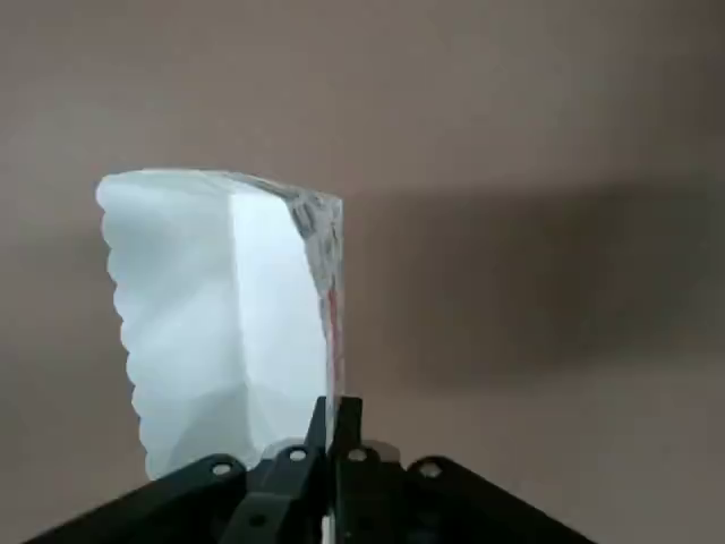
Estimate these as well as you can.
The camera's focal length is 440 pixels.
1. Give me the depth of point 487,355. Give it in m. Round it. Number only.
0.28
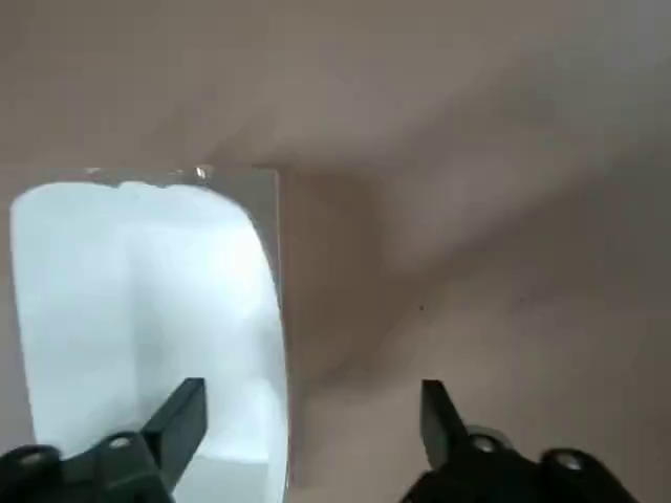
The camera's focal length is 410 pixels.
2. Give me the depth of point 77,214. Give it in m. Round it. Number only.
0.17
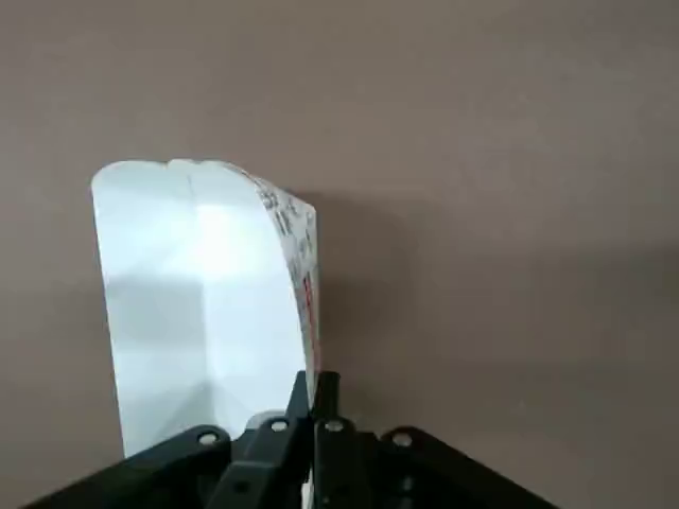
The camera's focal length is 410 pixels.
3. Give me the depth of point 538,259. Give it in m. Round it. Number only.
0.20
